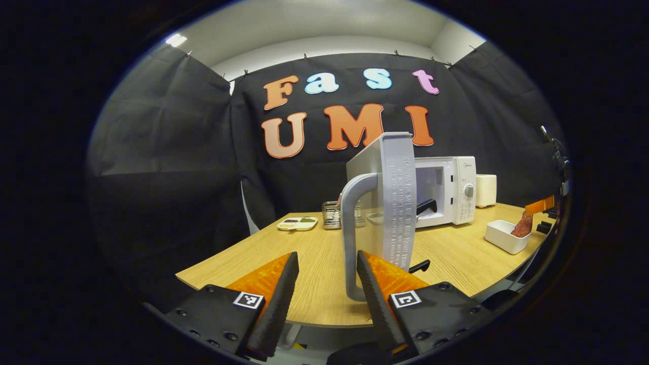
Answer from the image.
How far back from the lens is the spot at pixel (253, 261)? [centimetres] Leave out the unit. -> 33.4
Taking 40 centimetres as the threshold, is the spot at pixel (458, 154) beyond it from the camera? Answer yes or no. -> yes
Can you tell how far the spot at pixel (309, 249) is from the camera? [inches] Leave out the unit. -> 16.7
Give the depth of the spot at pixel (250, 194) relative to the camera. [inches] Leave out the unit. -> 40.5
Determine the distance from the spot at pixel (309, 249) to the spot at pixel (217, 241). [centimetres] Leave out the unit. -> 63.5
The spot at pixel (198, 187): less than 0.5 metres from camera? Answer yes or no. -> no
